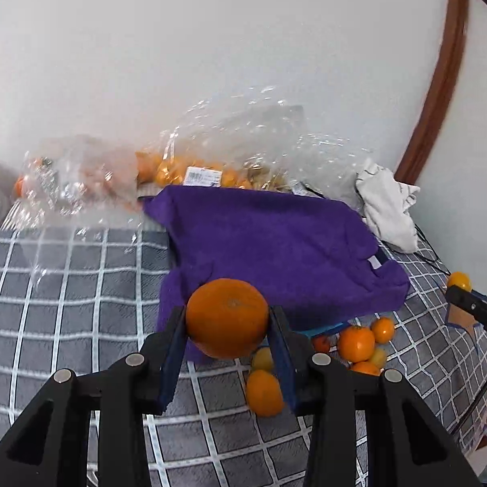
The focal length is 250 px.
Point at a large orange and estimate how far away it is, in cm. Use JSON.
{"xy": [227, 314], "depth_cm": 10.5}
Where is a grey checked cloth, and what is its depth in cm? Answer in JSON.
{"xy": [236, 454], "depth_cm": 14.6}
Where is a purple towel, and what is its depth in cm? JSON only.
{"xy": [303, 250], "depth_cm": 34.8}
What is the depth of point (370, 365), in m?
0.203
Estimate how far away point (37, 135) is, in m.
0.335
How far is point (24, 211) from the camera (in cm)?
22.3
